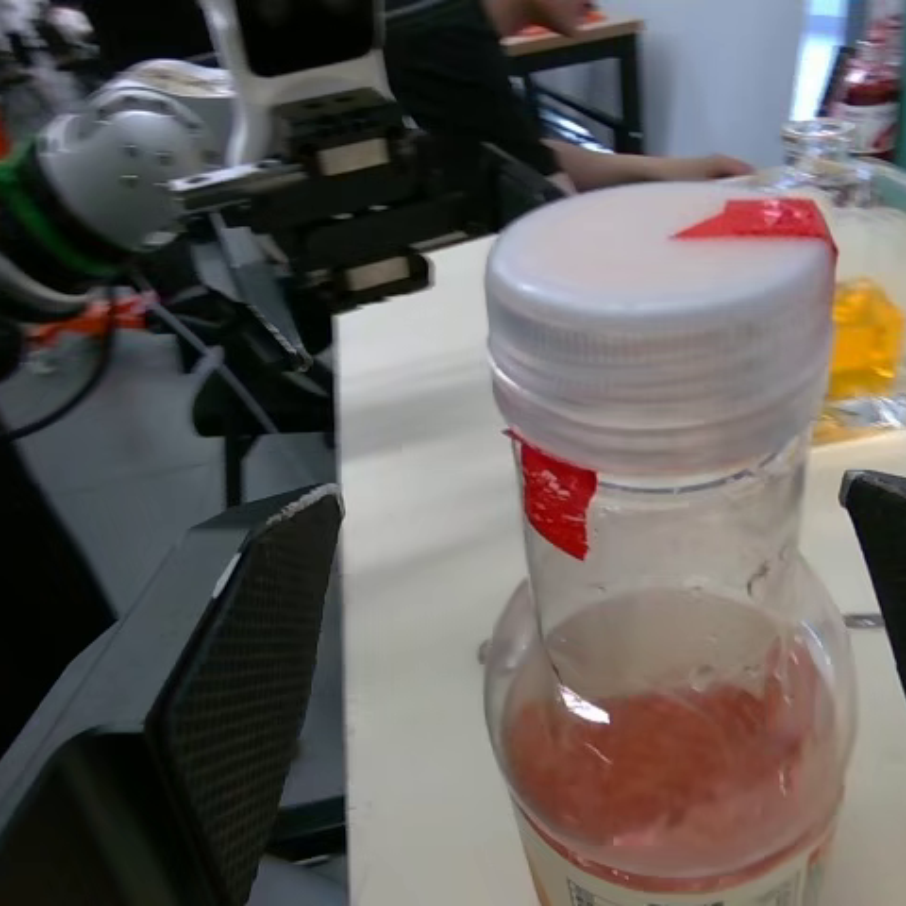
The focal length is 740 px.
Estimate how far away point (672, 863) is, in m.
0.11
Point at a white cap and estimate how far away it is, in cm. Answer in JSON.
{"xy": [650, 350], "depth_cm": 6.6}
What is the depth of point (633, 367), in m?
0.07
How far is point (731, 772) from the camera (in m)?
0.11
